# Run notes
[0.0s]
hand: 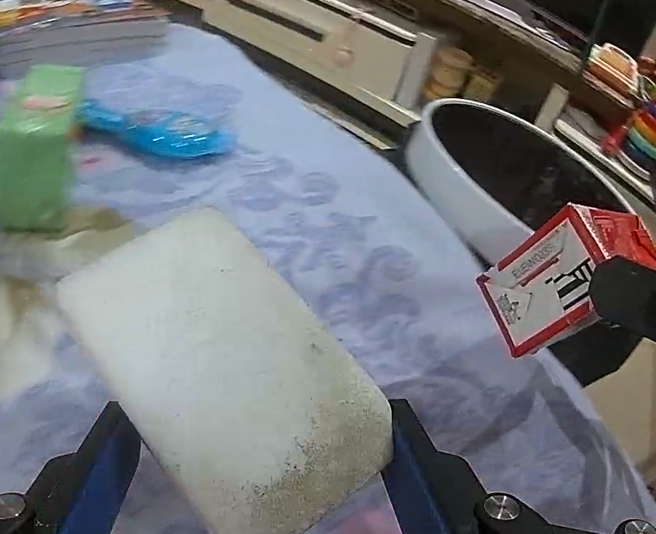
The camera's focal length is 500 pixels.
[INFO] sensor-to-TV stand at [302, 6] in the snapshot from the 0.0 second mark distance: 127.4cm
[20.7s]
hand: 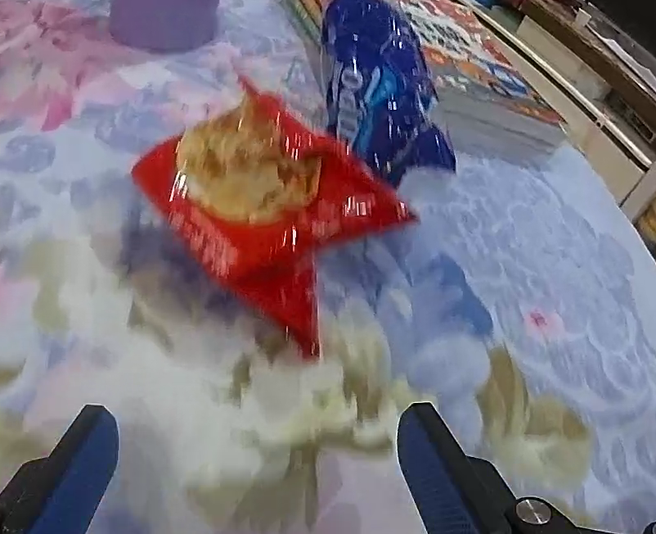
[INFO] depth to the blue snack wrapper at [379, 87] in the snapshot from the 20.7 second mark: 18.8cm
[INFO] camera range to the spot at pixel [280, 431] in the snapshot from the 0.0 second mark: 9.4cm
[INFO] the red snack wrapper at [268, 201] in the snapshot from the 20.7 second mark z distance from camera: 14.4cm
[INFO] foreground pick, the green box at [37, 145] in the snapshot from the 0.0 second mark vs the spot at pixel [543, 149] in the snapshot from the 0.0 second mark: the green box at [37, 145] in the snapshot from the 0.0 second mark
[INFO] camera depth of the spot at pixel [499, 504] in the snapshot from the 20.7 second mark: 8.0cm
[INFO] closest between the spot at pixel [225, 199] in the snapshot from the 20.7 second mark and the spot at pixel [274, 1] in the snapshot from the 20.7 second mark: the spot at pixel [225, 199] in the snapshot from the 20.7 second mark
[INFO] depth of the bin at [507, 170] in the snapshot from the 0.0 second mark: 41.6cm
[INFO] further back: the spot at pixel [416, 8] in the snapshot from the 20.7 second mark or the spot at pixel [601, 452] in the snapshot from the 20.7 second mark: the spot at pixel [416, 8] in the snapshot from the 20.7 second mark
